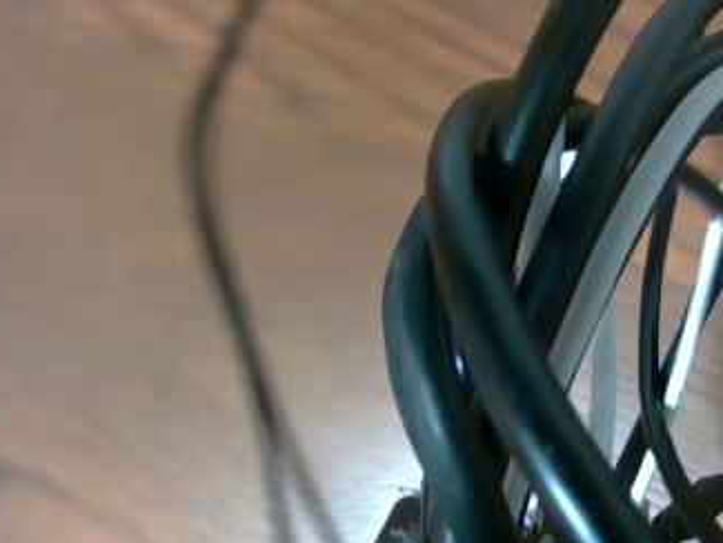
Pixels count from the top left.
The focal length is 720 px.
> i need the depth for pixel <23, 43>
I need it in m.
0.363 m, roughly.
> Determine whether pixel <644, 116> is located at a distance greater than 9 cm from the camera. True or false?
False
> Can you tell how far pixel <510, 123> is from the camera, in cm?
About 7.0 cm from the camera.
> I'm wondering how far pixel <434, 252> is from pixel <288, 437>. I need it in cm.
Best guess: 21.4 cm.
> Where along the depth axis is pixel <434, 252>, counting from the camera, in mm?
The depth is 64 mm.
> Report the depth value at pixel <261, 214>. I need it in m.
Roughly 0.282 m.
